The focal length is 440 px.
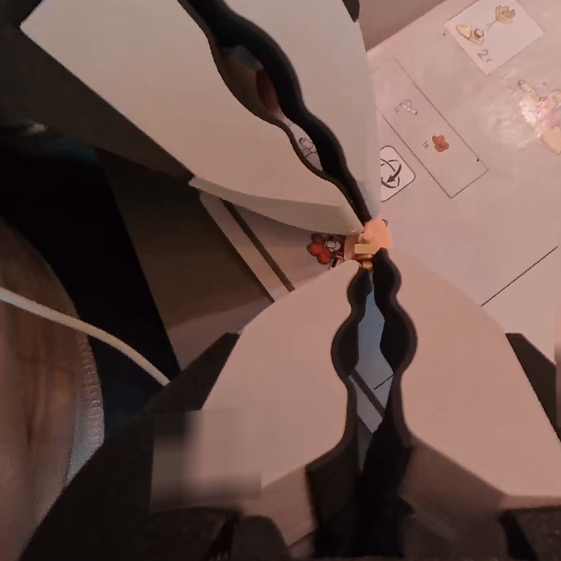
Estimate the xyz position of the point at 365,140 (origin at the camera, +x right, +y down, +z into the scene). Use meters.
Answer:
(0.027, -0.040, 0.126)

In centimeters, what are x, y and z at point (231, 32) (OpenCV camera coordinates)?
(-1.0, -6.2, 11.6)

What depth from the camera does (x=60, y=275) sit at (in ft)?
0.615

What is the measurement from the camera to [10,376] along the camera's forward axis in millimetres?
146

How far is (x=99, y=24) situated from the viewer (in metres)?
0.101

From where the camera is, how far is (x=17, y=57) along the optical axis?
0.329 ft

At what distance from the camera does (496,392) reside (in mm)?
73

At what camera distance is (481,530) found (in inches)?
2.15

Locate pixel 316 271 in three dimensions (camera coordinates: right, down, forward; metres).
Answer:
(0.015, -0.003, 0.150)

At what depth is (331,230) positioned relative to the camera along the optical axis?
0.456ft

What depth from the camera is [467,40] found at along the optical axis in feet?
0.507

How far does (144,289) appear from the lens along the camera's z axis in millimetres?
174
